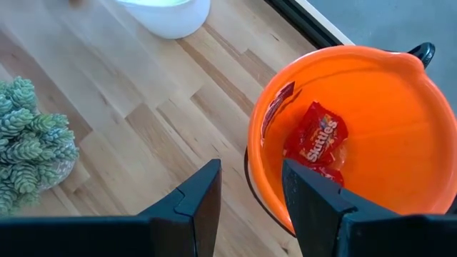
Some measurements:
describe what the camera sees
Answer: A dark gripper is over a wood-look surface, near an orange container holding a crumpled red wrapper, with a green succulent-like plant and part of a white container also in view.
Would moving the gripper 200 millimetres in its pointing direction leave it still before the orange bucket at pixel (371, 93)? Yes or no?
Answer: No
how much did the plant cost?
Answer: Can't tell the plant's price from a photo.
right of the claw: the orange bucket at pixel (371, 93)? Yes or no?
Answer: Yes
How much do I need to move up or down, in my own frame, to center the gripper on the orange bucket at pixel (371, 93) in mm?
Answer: Up: 8 millimetres
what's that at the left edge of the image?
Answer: It's a green succulent-like plant, partly cut off by the frame.
